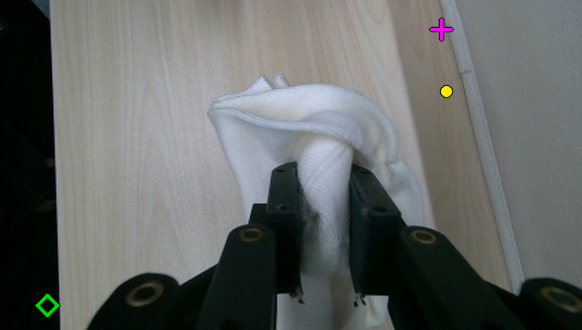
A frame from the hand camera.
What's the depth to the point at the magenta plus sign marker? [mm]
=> 203 mm
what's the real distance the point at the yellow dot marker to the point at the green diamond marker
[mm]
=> 386 mm
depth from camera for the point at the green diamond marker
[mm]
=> 278 mm
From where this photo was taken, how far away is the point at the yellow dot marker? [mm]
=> 195 mm
